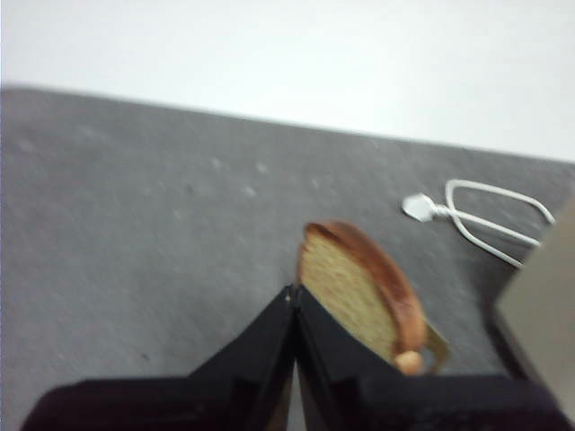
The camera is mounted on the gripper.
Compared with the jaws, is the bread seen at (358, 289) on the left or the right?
Right, judging by the image.
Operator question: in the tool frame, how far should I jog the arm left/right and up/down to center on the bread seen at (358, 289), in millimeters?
The in-plane displacement from the gripper axis to the bread seen at (358, 289) amounts to 37 mm right and 50 mm down.
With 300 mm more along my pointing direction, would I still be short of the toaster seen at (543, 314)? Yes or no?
no
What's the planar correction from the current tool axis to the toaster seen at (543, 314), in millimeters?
It's 204 mm right and 122 mm down in the gripper's frame.
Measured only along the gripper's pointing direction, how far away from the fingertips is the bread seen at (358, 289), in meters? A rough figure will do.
Approximately 0.09 m.
